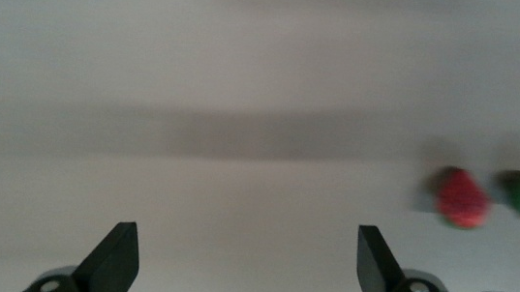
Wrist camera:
Determine whether the red strawberry located at (462, 203) is within 3 inches of the end-effector fingertips. Answer in JSON.
Answer:
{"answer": false}
